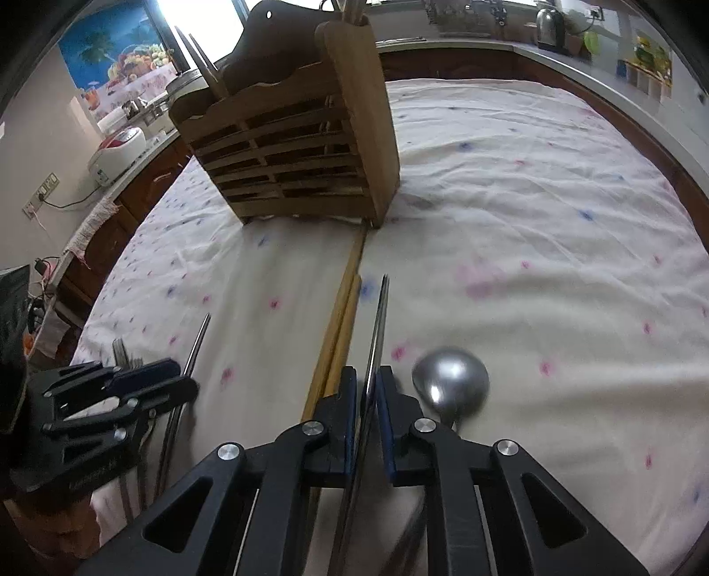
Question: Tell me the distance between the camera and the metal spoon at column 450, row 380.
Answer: The metal spoon at column 450, row 380 sits about 11.5 cm away.

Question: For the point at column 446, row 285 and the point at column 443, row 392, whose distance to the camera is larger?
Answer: That's the point at column 446, row 285.

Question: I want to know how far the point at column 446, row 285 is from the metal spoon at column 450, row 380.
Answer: I'd say 5.5 cm.

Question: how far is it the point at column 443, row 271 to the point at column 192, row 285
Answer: About 20.1 cm.

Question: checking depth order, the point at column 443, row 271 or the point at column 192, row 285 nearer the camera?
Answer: The point at column 443, row 271 is in front.

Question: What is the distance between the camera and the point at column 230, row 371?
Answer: It's roughly 15.0 cm from the lens.

